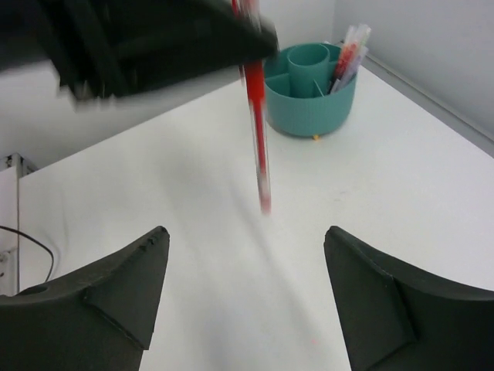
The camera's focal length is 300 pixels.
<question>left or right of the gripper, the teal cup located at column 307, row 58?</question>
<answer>right</answer>
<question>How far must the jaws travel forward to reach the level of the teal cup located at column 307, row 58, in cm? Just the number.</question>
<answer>38.8</answer>
